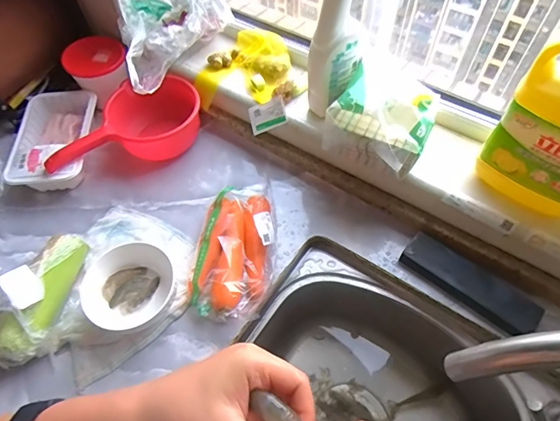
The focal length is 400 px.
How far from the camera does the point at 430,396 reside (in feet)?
2.252

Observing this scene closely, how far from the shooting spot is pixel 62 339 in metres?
0.572

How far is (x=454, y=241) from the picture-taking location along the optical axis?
2.031 ft

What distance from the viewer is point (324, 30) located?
559 mm

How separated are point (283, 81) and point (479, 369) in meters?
0.551

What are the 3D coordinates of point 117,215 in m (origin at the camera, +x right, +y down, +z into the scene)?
(-0.281, 0.008, 0.689)

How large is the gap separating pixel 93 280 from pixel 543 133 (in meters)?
0.633

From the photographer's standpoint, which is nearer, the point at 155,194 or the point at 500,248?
the point at 500,248

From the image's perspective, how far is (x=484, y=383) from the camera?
662 mm

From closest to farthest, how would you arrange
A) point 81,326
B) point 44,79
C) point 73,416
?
point 73,416
point 81,326
point 44,79

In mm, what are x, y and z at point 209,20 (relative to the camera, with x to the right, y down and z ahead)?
(-132, -353, 739)

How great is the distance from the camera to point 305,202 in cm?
72.1

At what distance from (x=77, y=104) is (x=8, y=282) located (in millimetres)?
409

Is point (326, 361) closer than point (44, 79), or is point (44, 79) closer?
point (326, 361)

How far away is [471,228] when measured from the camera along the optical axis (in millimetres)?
591

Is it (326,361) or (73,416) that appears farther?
(326,361)

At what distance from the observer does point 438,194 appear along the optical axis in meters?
0.598

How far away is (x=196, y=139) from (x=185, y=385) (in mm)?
585

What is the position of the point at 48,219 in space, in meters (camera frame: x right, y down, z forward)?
(-0.411, 0.015, 0.706)

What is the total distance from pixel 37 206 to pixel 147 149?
0.222 m

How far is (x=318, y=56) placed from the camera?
59.2cm

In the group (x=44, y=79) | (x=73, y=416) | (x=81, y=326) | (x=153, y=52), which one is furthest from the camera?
(x=44, y=79)

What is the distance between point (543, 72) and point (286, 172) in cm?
41.9
